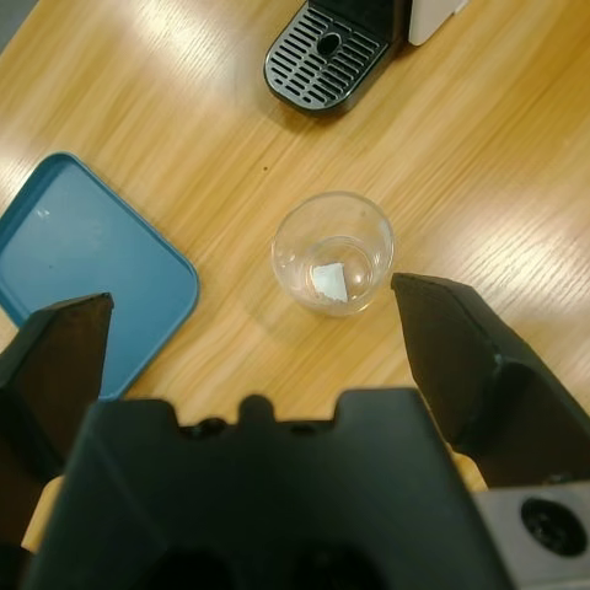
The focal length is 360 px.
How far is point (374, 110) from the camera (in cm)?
30.0
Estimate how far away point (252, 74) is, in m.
0.334
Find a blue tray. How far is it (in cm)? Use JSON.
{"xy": [66, 240], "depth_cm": 37.8}
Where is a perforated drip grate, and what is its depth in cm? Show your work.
Location: (321, 58)
Edges: (292, 102), (345, 22)
Span in the image = sqrt((345 - 292)**2 + (102 - 22)**2) = 96 px
Actual span ~ 7.3 cm
Distance from the camera = focal length * actual span / span in the image = 360 * 7.3 / 96 = 27.4 cm
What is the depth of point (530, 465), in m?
0.070
